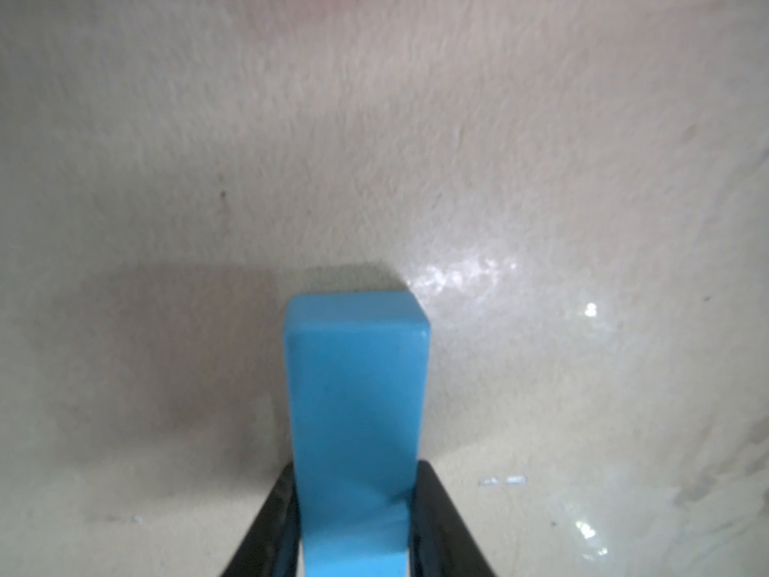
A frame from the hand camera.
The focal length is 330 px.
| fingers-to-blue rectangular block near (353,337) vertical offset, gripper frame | up by 0.050 m |
